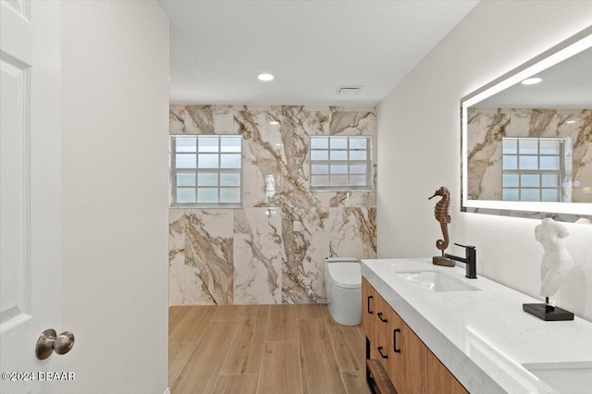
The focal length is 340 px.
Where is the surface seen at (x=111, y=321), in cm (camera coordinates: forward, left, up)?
(150, 82, -55)

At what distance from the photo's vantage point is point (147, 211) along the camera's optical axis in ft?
6.18

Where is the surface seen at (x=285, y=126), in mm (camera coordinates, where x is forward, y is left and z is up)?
(4402, 139, 922)

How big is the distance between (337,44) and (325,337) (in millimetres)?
2635

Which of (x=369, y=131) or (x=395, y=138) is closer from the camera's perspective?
(x=395, y=138)

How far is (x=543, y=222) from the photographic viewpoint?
1.33m

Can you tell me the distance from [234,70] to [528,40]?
2.33 m

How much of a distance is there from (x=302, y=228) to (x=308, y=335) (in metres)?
1.43

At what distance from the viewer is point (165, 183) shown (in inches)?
84.4

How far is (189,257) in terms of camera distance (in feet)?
14.2

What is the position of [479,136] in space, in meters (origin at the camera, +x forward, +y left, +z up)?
(1.97, -1.07, 0.35)

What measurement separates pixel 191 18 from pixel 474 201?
7.04 feet

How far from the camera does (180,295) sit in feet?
14.1

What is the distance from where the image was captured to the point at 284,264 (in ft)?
14.3

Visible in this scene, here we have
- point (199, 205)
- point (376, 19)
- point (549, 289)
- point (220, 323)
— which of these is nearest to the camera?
point (549, 289)

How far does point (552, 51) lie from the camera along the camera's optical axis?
57.1 inches

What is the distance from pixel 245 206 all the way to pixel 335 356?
216cm

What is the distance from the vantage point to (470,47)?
6.99 feet

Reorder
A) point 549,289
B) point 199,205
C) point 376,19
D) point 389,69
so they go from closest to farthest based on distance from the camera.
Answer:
point 549,289 → point 376,19 → point 389,69 → point 199,205

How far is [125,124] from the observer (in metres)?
1.63

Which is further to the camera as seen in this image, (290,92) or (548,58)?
(290,92)

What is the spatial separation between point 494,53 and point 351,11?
2.91 ft

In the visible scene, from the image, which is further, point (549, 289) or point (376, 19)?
point (376, 19)
